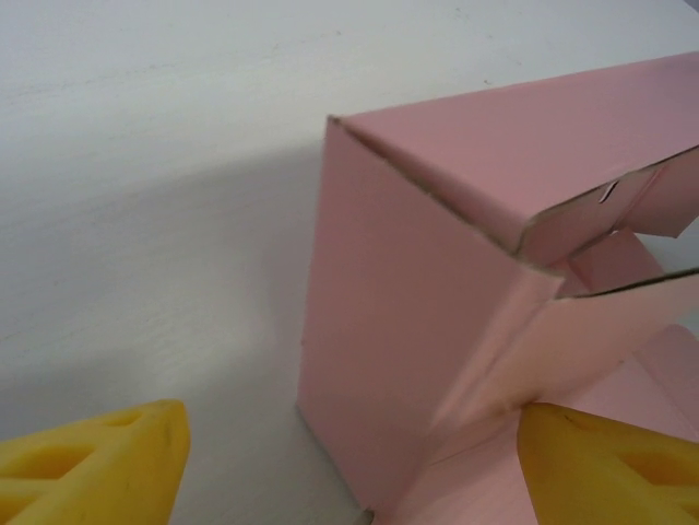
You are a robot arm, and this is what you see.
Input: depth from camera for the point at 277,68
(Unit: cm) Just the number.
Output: 21.3
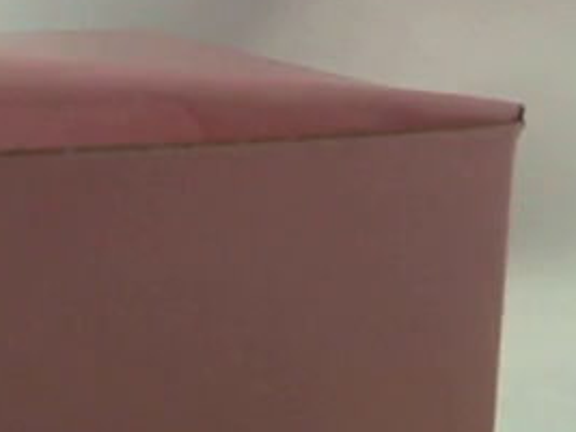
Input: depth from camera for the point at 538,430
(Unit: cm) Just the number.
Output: 29.9
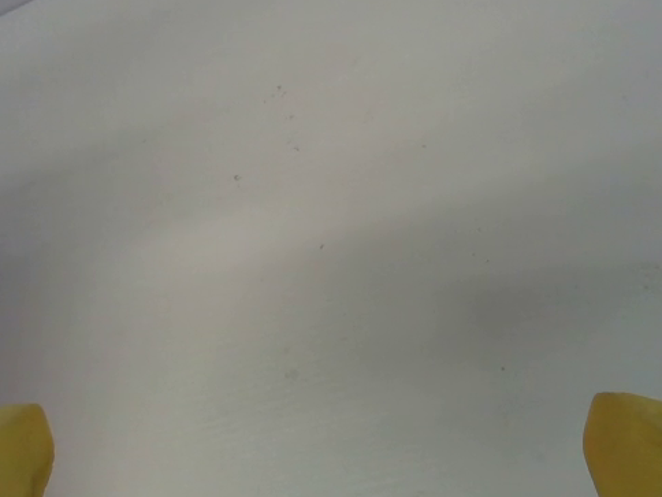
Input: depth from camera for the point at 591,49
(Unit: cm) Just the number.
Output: 29.3
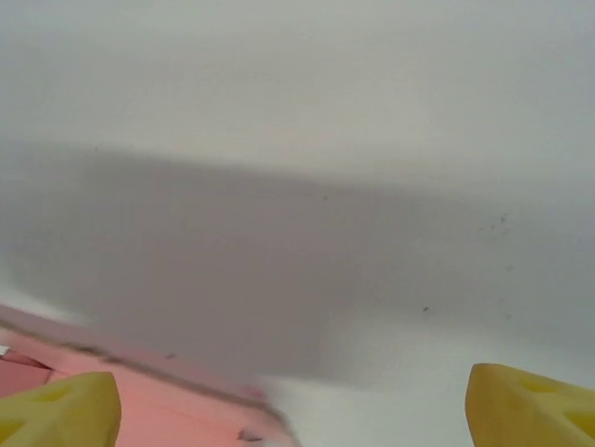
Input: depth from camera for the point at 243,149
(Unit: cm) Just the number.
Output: 32.3
